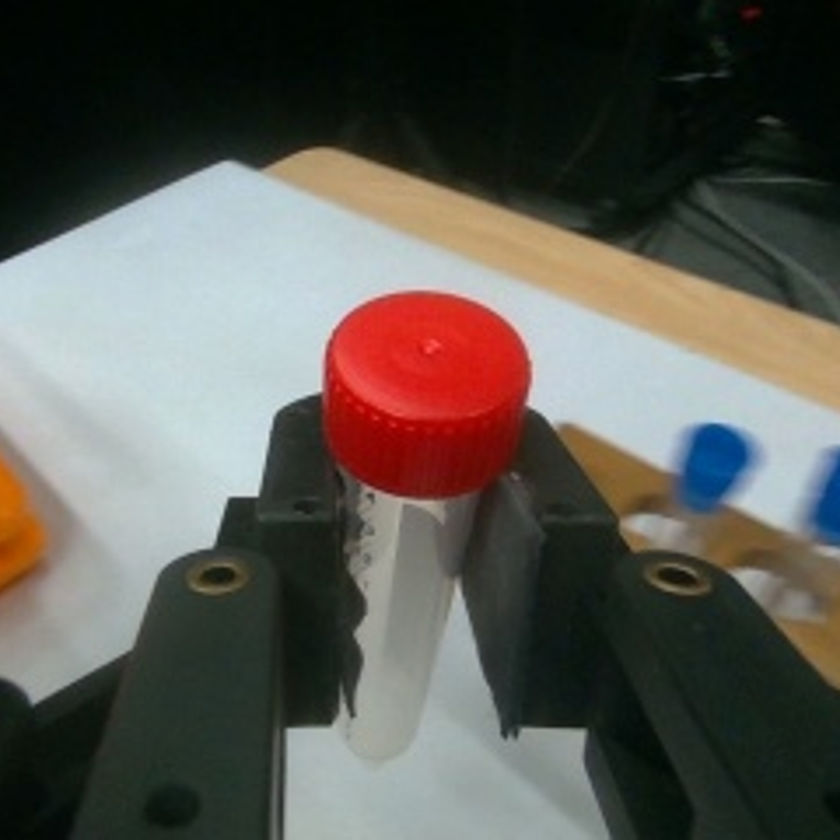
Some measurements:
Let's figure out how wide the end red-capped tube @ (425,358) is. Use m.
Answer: Approx. 0.020 meters.
